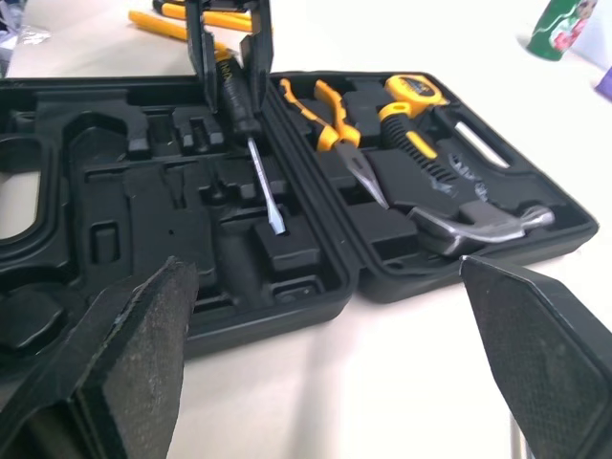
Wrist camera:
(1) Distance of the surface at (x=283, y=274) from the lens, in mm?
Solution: 203mm
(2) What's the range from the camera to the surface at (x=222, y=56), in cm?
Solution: 30cm
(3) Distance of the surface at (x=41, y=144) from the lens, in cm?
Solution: 22cm
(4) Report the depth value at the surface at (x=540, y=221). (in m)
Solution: 0.26m
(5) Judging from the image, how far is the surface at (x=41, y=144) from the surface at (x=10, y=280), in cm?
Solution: 9cm
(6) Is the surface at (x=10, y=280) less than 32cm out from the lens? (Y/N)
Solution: Y
